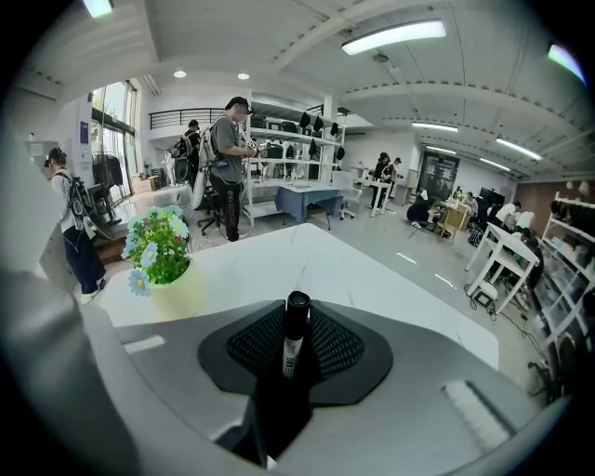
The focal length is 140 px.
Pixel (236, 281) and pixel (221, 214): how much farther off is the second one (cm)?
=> 177
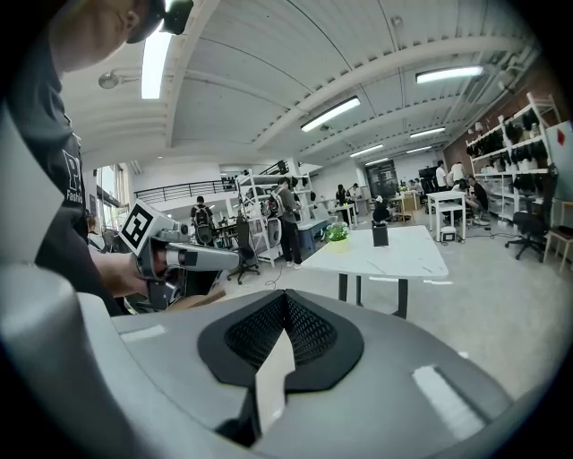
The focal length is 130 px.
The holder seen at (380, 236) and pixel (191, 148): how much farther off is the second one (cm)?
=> 149
